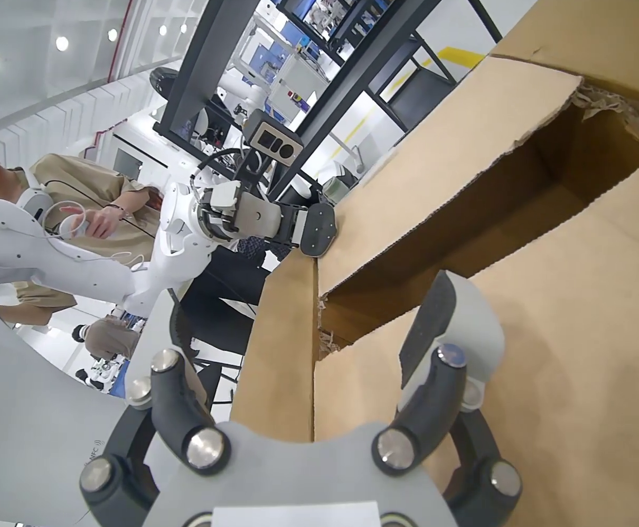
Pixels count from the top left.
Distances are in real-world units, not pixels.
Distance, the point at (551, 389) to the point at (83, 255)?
Around 63.5 cm.
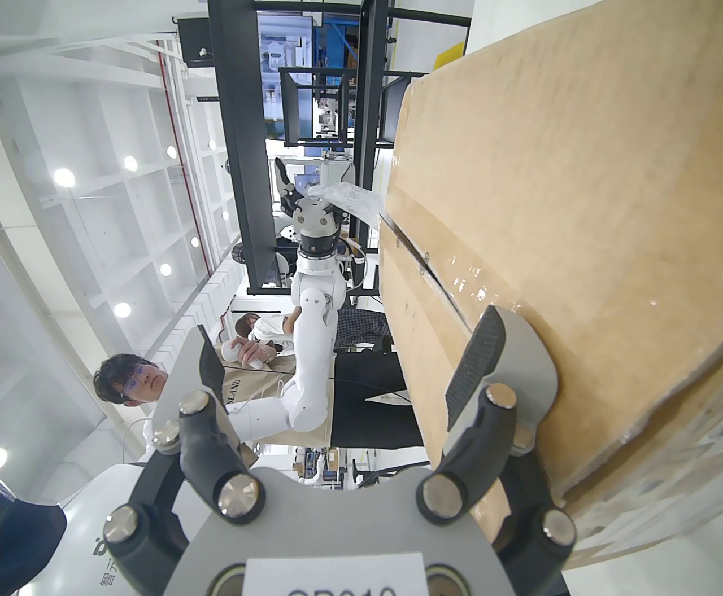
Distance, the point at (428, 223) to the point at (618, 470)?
Around 15.6 cm.
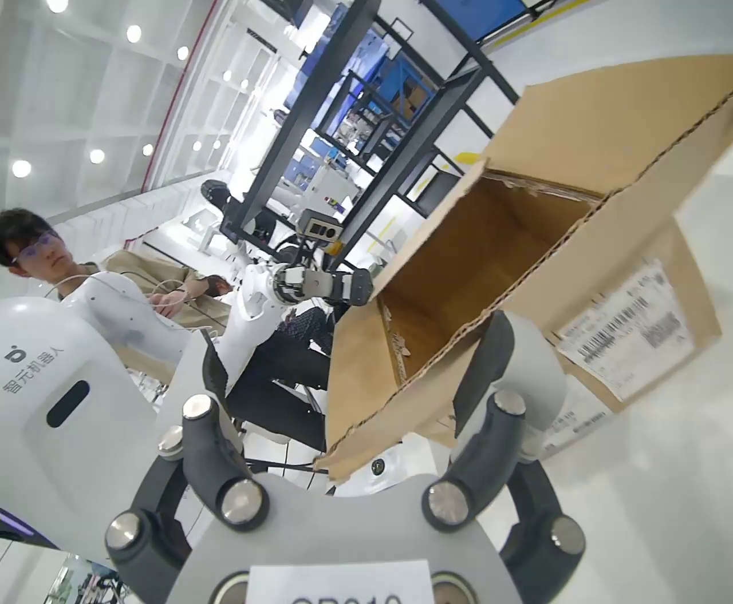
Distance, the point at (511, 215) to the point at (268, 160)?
Around 64.4 cm.
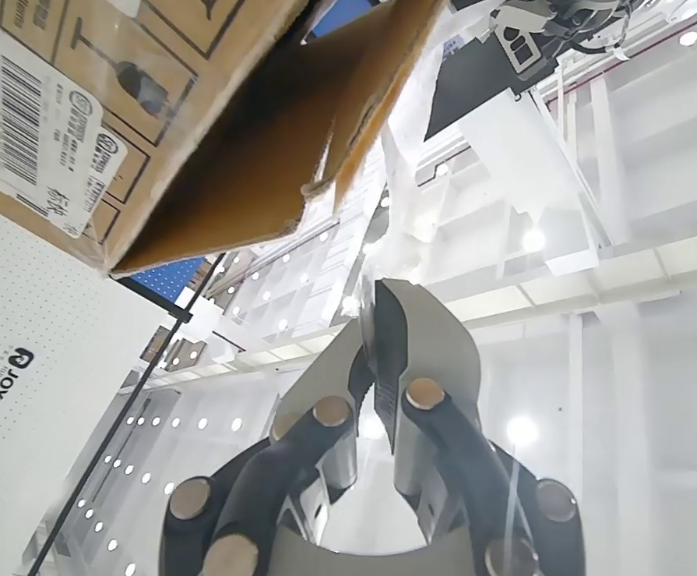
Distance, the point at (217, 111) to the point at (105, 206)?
Around 7.4 cm.
